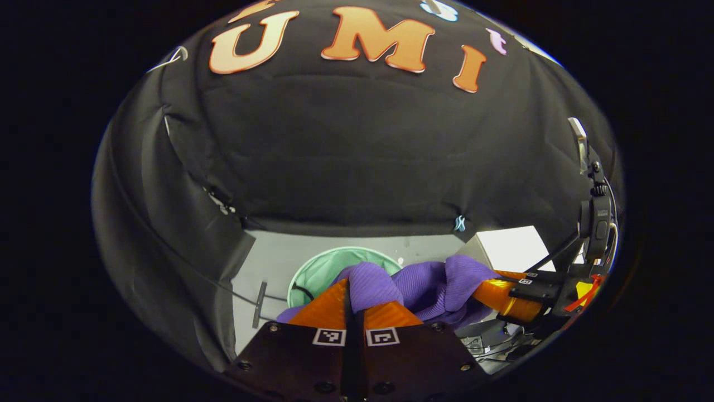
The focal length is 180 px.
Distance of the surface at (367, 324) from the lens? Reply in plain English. About 8.0 cm from the camera.
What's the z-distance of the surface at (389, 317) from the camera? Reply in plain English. Roughly 8.6 cm.
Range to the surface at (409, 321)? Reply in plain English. The depth is 7.9 cm.
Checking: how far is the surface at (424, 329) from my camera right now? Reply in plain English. Around 6.3 cm.
